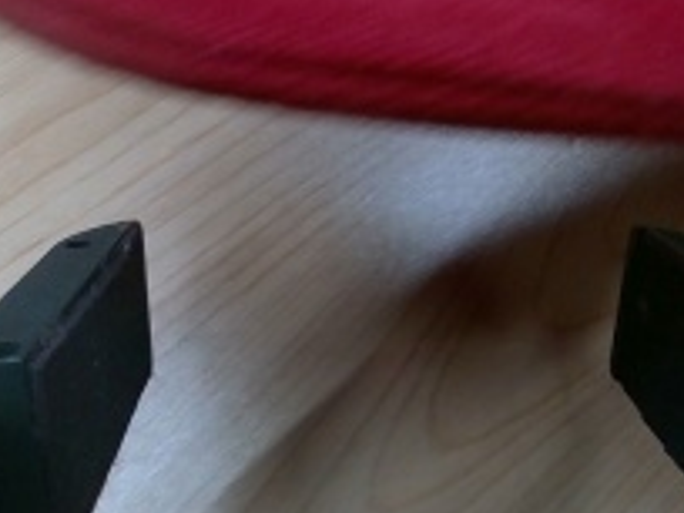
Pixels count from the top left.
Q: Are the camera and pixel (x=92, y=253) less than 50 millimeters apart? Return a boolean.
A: False
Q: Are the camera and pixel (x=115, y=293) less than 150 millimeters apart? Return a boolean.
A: True
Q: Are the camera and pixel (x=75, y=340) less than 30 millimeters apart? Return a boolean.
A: False
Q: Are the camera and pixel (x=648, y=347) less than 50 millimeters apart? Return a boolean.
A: False
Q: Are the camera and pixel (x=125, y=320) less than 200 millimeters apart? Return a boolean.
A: True
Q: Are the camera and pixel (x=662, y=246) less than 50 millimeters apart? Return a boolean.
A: False
